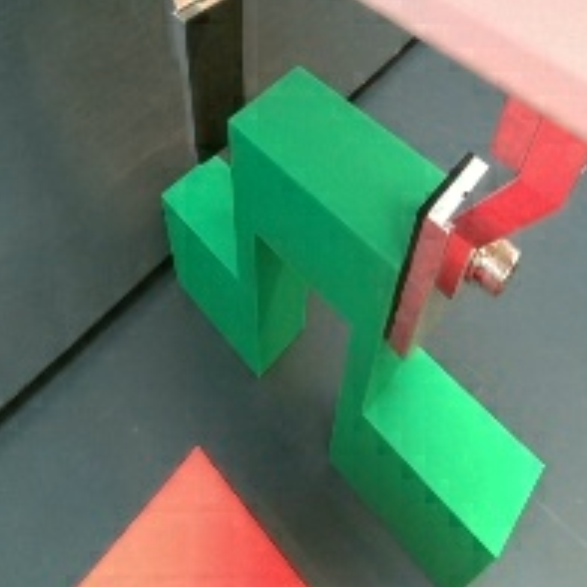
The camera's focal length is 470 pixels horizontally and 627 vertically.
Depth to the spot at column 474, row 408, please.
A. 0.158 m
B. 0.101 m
A
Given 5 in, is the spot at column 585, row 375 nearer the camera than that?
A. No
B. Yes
A
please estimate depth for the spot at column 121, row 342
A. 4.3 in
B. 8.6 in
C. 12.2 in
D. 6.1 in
B
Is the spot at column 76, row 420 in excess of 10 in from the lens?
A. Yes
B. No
B
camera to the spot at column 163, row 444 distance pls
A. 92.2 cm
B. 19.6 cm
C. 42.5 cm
B
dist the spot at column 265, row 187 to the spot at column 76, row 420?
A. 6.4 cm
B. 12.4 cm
B
